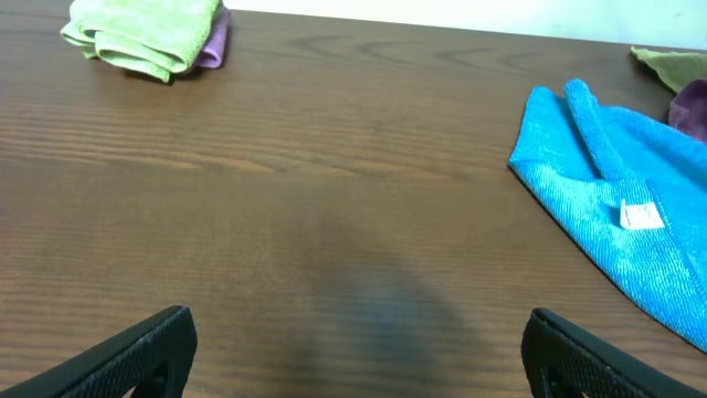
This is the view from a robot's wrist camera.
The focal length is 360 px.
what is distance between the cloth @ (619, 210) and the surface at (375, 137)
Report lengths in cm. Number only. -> 22.2
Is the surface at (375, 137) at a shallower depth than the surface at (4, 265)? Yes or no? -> No.
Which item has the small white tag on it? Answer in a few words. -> the bright blue cloth
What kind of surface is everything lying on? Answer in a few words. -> a brown wood-grain surface
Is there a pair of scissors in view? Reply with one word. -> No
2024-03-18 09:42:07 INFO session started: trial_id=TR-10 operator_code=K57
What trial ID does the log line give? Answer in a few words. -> TR-10
